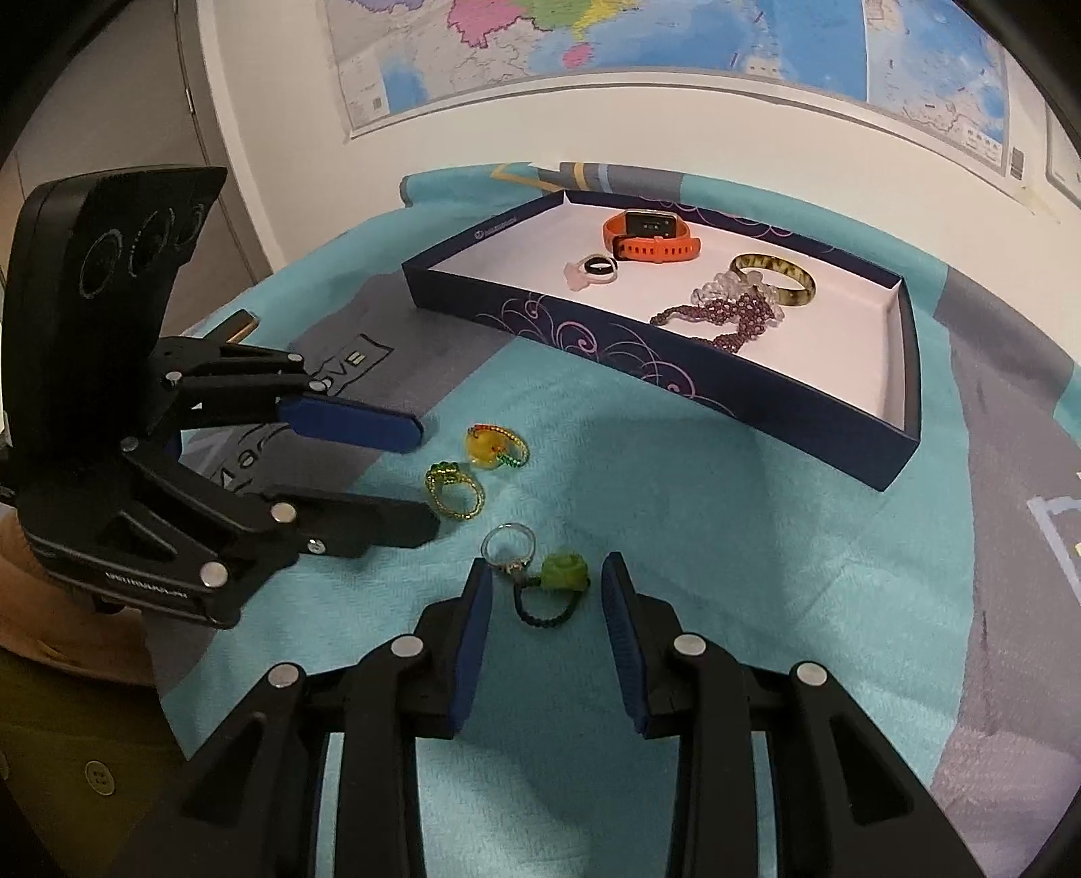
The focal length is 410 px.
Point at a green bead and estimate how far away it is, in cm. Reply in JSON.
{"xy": [565, 571], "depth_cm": 12.2}
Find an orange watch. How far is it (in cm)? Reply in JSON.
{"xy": [640, 239], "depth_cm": 24.6}
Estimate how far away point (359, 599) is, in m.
0.131
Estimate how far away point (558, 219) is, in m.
0.316
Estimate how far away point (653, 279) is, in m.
0.241
